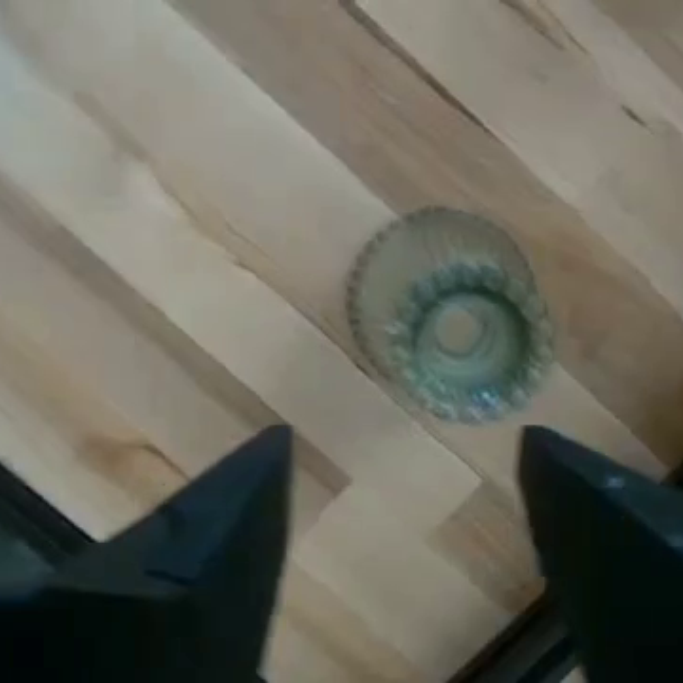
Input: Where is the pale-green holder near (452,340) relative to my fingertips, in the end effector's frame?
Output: Right by 2.5 centimetres, down by 2.8 centimetres and forward by 12.8 centimetres
